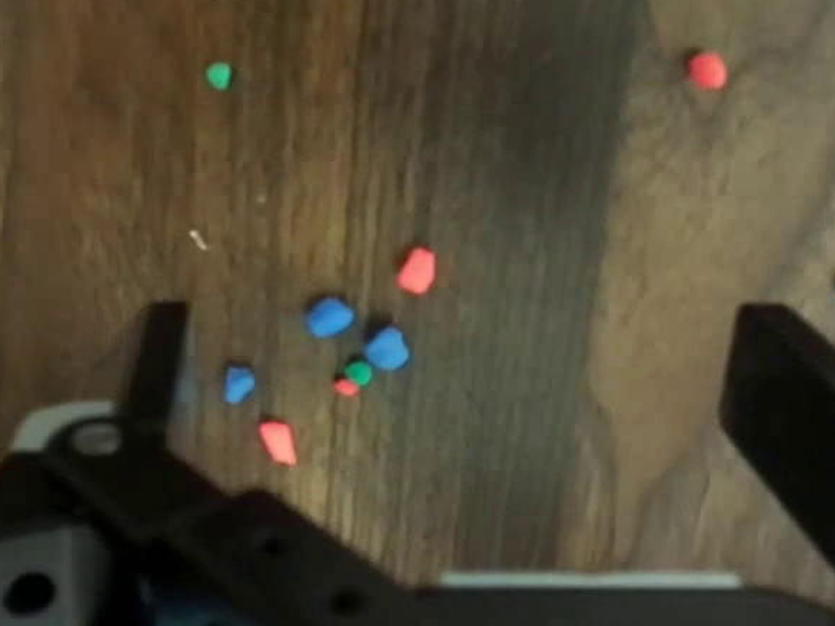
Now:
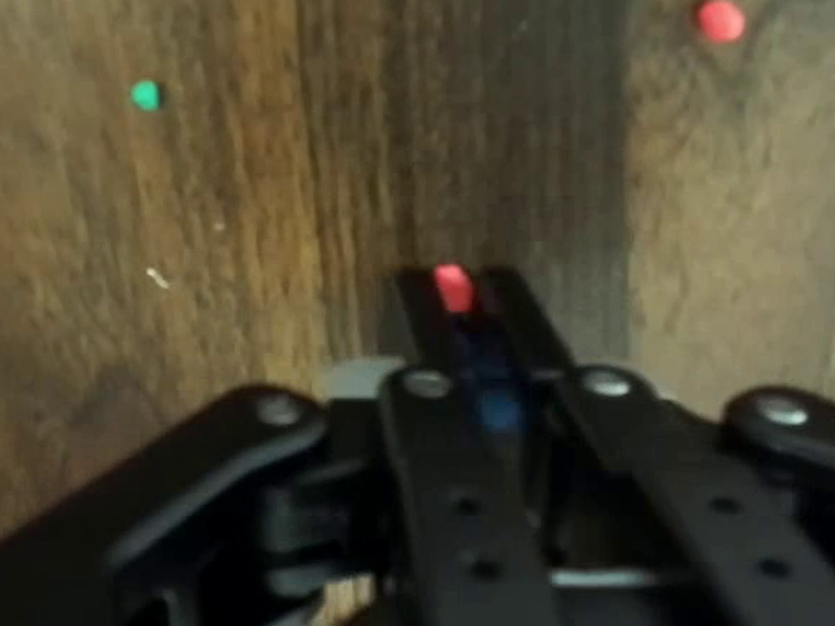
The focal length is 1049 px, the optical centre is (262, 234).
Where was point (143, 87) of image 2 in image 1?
[217, 68]
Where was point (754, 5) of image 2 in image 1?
[733, 60]
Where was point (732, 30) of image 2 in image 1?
[717, 79]
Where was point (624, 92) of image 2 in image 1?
[620, 119]
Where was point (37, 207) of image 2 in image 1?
[100, 166]
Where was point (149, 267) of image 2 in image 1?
[192, 230]
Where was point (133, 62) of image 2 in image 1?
[211, 44]
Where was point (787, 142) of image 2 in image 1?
[740, 176]
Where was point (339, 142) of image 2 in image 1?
[379, 136]
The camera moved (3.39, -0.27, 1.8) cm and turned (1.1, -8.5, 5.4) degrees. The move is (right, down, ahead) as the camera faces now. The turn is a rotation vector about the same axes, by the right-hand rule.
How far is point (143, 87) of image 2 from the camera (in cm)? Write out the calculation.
Match in image 1: (217, 68)
Lens distortion: small
With the camera's turn undone = (217, 68) rotated by (-1.1, 8.5, -5.4) degrees = (358, 86)
Shift in x = 358 - 143 = 215 px
Pixels from centre = 358 - 262 = 96 px
Depth = (focal length · move right - pixels from centre · move ahead) / shift = (1049 · 3.39 - 96 · 1.8) / 215 = (3556.11 - 172.8) / 215 = 3383.31 / 215 = 15.7 cm
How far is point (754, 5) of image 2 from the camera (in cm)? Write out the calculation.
Match in image 1: (733, 60)
Lens distortion: small
With the camera's turn undone = (733, 60) rotated by (-1.1, 8.5, -5.4) degrees = (913, 13)
Shift in x = 913 - 754 = 159 px
Pixels from centre = 913 - 262 = 651 px
Depth = (focal length · move right - pixels from centre · move ahead) / shift = (1049 · 3.39 - 651 · 1.8) / 159 = (3556.11 - 1171.8) / 159 = 2384.31 / 159 = 15.0 cm
